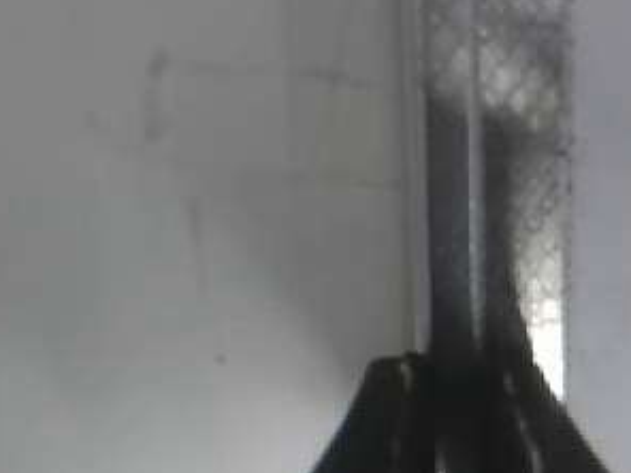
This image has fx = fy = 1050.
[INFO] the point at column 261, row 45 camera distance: 111 mm
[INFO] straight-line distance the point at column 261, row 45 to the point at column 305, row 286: 29 mm
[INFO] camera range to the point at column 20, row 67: 116 mm
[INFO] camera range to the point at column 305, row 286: 124 mm
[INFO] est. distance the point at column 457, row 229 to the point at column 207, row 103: 31 mm
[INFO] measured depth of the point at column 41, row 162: 120 mm
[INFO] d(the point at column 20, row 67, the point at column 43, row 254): 22 mm
